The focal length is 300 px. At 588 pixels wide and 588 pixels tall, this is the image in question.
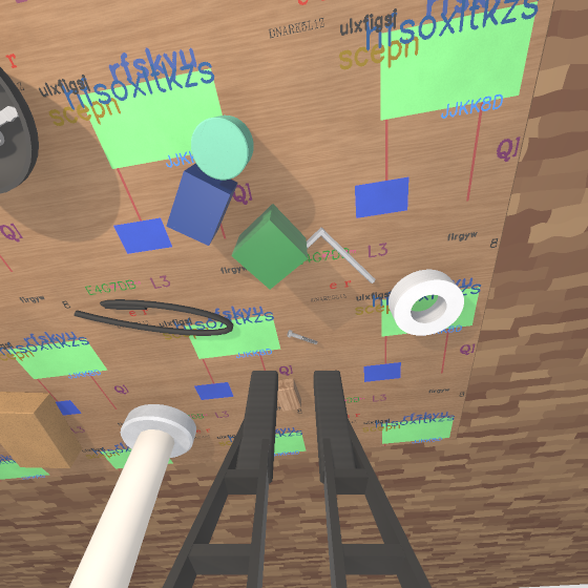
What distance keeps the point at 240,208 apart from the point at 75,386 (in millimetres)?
304

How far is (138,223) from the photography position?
0.250 m

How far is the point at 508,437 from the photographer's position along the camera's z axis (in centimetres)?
168.4

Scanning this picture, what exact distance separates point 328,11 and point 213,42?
0.072 metres

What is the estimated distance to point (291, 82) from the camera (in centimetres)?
19.8

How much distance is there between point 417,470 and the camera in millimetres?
1875

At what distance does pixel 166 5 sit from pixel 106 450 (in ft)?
1.664

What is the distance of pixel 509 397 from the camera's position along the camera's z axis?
1499 mm

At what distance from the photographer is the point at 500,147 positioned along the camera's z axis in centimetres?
22.0

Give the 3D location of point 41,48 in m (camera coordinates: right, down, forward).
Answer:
(-0.158, -0.154, 0.189)

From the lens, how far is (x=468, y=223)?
251mm

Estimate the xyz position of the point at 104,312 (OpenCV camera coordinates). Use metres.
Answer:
(-0.188, 0.018, 0.299)

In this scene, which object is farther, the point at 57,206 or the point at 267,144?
the point at 57,206

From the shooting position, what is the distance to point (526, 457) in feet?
5.889

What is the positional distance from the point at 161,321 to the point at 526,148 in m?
1.108

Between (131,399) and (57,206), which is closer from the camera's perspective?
(57,206)

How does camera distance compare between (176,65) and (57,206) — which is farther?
(57,206)
